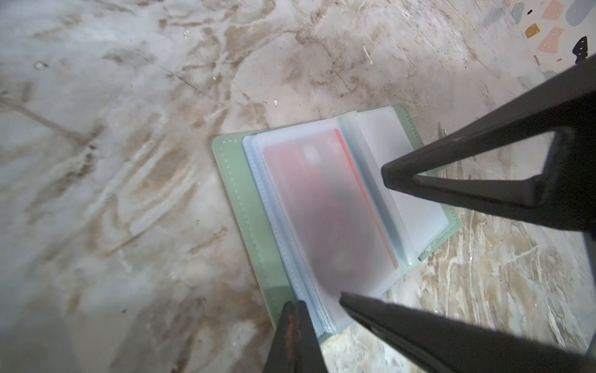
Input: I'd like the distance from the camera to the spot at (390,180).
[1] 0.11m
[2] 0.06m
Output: 1
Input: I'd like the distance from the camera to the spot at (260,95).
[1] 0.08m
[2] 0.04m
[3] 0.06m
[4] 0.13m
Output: 4
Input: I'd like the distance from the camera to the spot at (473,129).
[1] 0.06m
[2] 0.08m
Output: 2
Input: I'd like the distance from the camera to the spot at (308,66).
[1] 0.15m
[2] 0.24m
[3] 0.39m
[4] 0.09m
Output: 1
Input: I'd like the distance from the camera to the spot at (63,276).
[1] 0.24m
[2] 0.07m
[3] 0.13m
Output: 2
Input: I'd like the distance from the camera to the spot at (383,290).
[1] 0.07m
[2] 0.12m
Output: 2
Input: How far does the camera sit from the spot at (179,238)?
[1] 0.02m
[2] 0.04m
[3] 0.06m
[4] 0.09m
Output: 4
